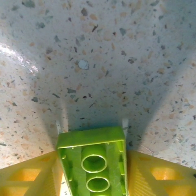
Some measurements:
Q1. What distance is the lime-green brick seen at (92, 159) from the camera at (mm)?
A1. 83

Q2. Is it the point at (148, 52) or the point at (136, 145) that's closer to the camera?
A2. point at (148, 52)

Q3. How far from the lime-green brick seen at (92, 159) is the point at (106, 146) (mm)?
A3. 12

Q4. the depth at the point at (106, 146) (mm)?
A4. 79

